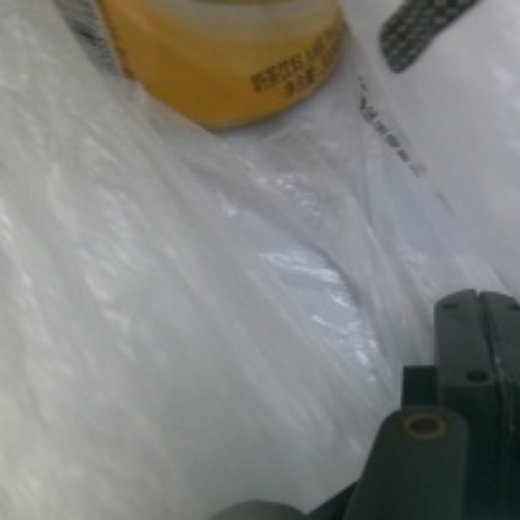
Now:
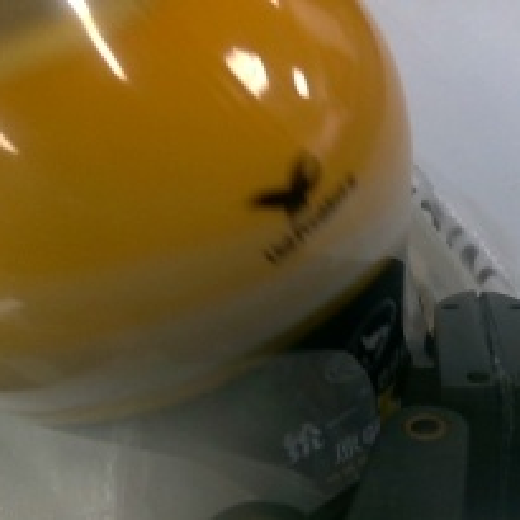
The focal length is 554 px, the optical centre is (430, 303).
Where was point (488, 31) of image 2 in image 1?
out of view
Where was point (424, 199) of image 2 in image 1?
out of view
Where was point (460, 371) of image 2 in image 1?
on the gripper
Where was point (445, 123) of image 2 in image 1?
out of view
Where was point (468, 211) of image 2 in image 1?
out of view
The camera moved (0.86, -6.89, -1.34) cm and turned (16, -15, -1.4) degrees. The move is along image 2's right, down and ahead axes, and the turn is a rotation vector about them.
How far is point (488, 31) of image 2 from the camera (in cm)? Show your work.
Same point in image 1: out of view, so can't triangulate
Estimated depth: about 26.1 cm
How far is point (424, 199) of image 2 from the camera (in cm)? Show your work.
Same point in image 1: out of view, so can't triangulate
Estimated depth: about 20.0 cm
